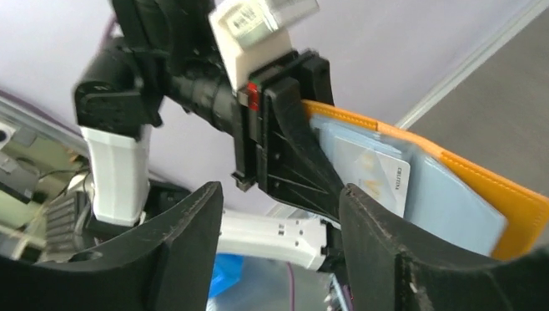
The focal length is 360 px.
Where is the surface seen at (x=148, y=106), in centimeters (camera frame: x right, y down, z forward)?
(-10.6, -4.2, 30.9)

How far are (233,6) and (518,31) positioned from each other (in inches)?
25.39

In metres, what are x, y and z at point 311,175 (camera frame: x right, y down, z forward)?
(0.027, 0.015, 0.262)

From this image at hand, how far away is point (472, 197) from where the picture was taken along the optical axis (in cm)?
17.9

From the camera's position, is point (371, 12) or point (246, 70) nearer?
point (246, 70)

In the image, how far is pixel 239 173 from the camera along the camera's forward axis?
0.928 feet

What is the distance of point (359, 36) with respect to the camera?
27.10 inches

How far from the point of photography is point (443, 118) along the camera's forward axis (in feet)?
2.174

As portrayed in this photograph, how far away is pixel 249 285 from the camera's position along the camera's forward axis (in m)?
0.841

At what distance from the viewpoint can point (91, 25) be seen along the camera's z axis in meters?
0.600

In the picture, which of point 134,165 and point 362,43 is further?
point 362,43

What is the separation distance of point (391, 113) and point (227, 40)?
66.6 centimetres

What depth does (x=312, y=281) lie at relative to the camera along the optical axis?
0.706 metres

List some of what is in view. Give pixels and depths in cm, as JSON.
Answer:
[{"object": "pale credit card", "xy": [380, 174], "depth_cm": 22.5}, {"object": "card holder", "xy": [482, 191], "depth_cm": 18.0}]

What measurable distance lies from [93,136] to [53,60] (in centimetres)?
38.3

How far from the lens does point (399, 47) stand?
2.354 ft

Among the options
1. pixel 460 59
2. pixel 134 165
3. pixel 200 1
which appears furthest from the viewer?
pixel 460 59

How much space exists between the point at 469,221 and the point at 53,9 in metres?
0.657
